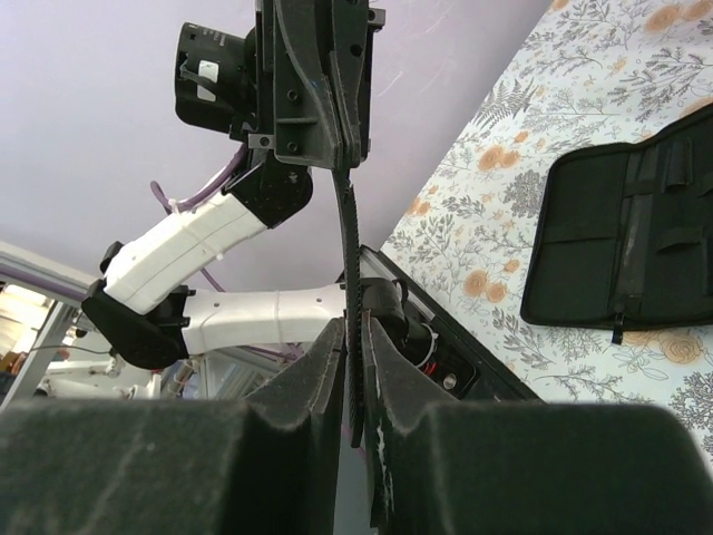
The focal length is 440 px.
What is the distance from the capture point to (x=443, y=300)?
628mm

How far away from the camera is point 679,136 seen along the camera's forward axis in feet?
1.449

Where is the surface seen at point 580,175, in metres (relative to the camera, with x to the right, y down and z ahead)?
(0.267, -0.115, 0.518)

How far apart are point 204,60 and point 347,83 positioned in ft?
0.453

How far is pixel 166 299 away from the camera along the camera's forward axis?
1.601 feet

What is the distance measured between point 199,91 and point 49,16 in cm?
41.6

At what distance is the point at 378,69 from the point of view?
2.408 feet

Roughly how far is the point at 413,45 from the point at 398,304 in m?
0.474

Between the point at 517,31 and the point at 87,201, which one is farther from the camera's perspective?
the point at 517,31

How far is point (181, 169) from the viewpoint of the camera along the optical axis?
27.11 inches

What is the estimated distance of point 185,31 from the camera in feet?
1.017

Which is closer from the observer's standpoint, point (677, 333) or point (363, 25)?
point (363, 25)

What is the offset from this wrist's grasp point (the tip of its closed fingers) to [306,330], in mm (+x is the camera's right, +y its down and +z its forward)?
(-58, 49, 369)

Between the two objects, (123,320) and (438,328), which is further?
(438,328)

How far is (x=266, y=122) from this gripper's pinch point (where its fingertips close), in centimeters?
18.5

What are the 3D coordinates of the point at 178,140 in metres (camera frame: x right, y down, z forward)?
(-0.274, -0.202, 0.670)

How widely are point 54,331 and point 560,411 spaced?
1029 millimetres

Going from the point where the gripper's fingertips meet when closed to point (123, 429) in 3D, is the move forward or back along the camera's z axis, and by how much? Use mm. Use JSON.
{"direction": "back", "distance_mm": 116}

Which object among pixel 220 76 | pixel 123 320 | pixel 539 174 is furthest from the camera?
pixel 539 174

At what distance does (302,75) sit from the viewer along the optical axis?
9.02 inches

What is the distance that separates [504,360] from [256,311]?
0.291 m

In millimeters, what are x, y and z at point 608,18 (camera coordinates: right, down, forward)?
(360, -363, 618)

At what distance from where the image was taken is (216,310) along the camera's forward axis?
1.635 feet

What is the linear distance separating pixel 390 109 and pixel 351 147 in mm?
611

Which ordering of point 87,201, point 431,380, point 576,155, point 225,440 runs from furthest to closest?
1. point 87,201
2. point 576,155
3. point 431,380
4. point 225,440

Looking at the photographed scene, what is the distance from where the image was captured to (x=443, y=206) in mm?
725

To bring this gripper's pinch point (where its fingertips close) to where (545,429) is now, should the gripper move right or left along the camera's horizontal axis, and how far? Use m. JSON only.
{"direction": "right", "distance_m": 0.016}
